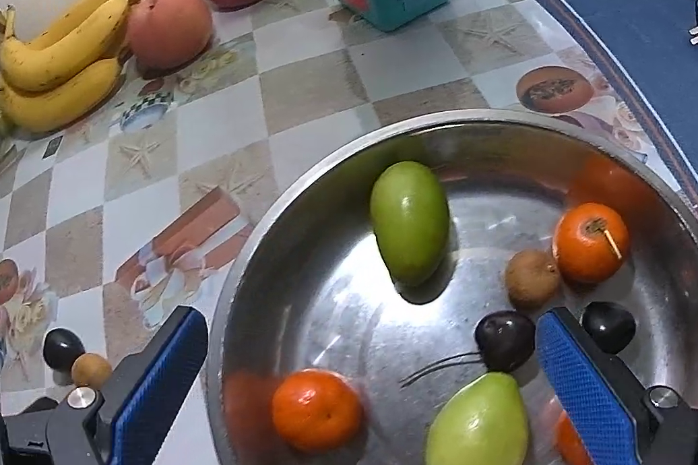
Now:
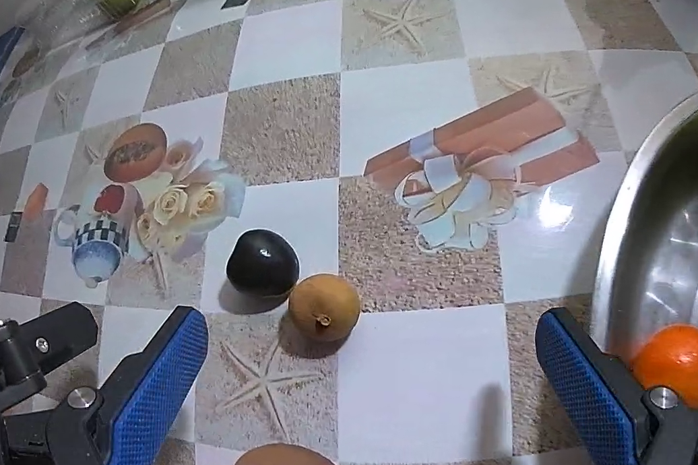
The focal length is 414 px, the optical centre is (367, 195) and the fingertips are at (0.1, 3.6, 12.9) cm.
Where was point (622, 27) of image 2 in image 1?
[308, 100]
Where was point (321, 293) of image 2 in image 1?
[83, 366]
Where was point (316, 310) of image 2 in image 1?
[80, 377]
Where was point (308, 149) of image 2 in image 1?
[87, 267]
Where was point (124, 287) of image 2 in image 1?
[8, 378]
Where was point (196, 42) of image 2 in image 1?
[28, 190]
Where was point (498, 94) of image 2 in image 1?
[195, 198]
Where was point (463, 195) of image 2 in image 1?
[168, 286]
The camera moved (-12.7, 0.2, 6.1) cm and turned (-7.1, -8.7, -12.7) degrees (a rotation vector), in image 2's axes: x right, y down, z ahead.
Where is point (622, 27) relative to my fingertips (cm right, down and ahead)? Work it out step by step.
Match in image 1: (308, 100)
Lens distortion: too large to triangulate
Depth ≈ 19.1 cm
Right of the camera ≈ 14.6 cm
Down from the camera ≈ -9.7 cm
From the fingertips = (right, down, depth) - fingertips = (14.6, -9.7, 19.1) - (0.1, 3.6, 12.9) = (14.5, -13.3, 6.2) cm
Between the fingers? no
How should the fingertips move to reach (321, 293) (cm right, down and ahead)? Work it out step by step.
Match in image 1: (83, 366)
Lens distortion: too large to triangulate
Depth ≈ 14.4 cm
Right of the camera = (x - centre x) * depth / focal length = (321 - 367) * 14.4 / 414 = -1.6 cm
Down from the camera = (y - centre y) * depth / focal length = (293 - 195) * 14.4 / 414 = 3.4 cm
From the fingertips = (right, down, depth) - fingertips = (-1.6, 3.4, 14.4) - (0.1, 3.6, 12.9) = (-1.7, -0.2, 1.5) cm
Between the fingers? maybe
